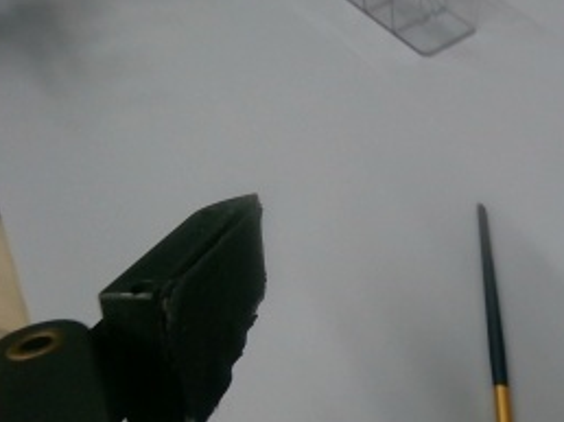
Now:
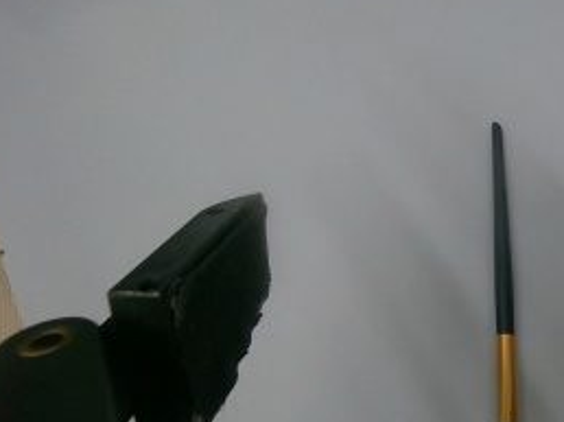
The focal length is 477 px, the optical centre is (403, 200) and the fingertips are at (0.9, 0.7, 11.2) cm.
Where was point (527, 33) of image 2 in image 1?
[503, 133]
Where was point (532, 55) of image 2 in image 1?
[508, 150]
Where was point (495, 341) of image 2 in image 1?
[491, 392]
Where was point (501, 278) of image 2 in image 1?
[493, 333]
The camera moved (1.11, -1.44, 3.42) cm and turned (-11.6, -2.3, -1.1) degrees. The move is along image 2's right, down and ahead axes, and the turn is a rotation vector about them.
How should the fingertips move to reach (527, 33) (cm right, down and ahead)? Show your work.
In image 1: (503, 133)
Lens distortion: small
Corrected for the turn = (503, 133) rotated by (11.6, 2.3, 1.1) degrees = (531, 31)
Shift in x = 531 - 527 = 4 px, too small to triangulate
Estimated depth ≈ 28.0 cm
Right of the camera = (x - centre x) · depth / focal length = (527 - 403) · 28.0 / 477 = 7.3 cm
Down from the camera = (y - centre y) · depth / focal length = (33 - 200) · 28.0 / 477 = -9.8 cm
From the fingertips = (right, down, depth) - fingertips = (7.3, -9.8, 28.0) - (0.9, 0.7, 11.2) = (6.4, -10.5, 16.8) cm
Between the fingers? no
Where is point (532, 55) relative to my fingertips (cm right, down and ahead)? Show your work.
In image 1: (508, 150)
Lens distortion: small
Corrected for the turn = (508, 150) rotated by (11.6, 2.3, 1.1) degrees = (535, 50)
Shift in y = 50 - 55 = -5 px, too small to triangulate
Estimated depth ≈ 27.3 cm
Right of the camera = (x - centre x) · depth / focal length = (532 - 403) · 27.3 / 477 = 7.4 cm
Down from the camera = (y - centre y) · depth / focal length = (55 - 200) · 27.3 / 477 = -8.3 cm
From the fingertips = (right, down, depth) - fingertips = (7.4, -8.3, 27.3) - (0.9, 0.7, 11.2) = (6.5, -9.0, 16.1) cm
Between the fingers? no
